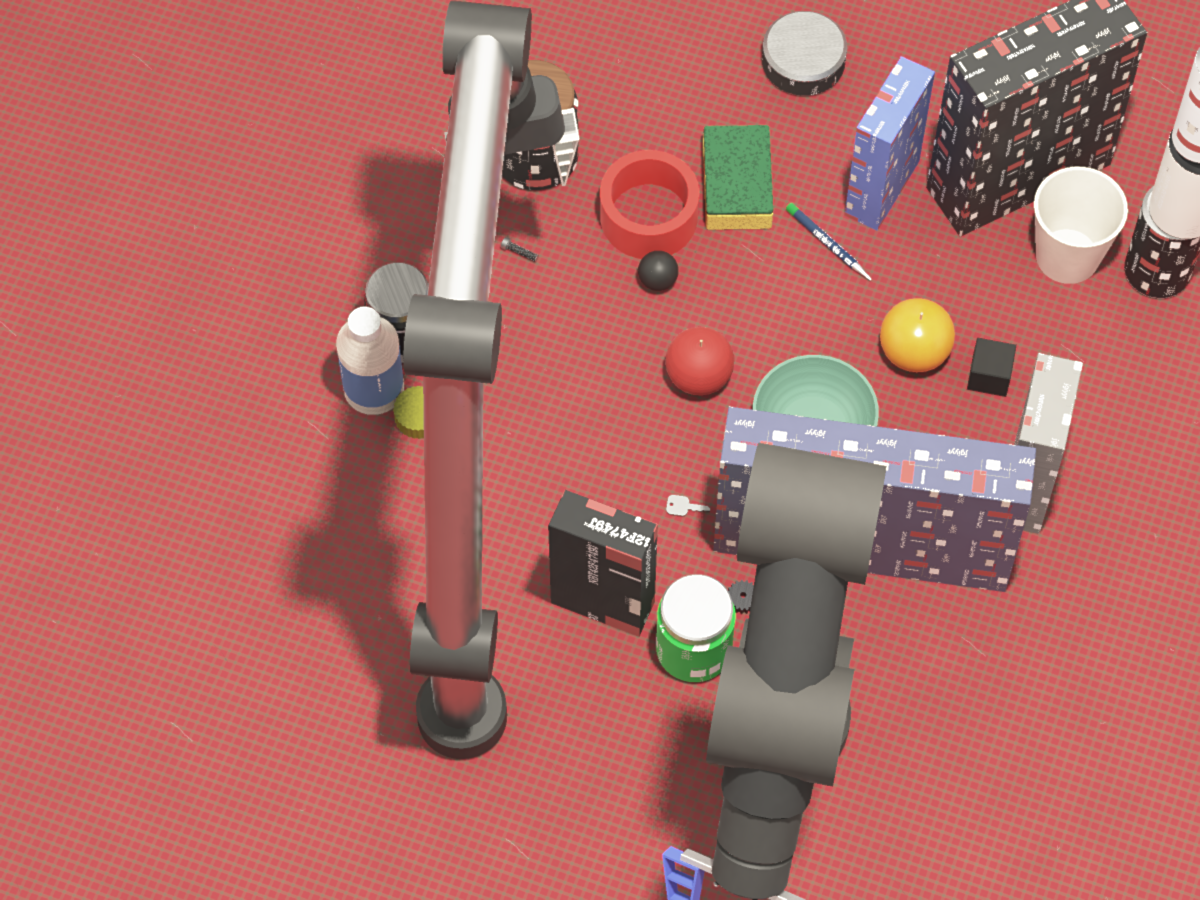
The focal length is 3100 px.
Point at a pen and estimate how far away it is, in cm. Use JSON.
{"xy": [825, 239], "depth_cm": 305.0}
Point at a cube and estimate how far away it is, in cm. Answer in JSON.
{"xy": [991, 367], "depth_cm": 295.3}
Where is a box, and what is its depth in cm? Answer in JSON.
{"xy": [1047, 427], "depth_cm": 276.6}
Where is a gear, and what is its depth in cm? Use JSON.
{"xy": [738, 594], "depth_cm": 288.0}
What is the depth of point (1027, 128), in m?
2.930
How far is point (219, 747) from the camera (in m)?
2.824
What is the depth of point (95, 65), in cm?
315.2
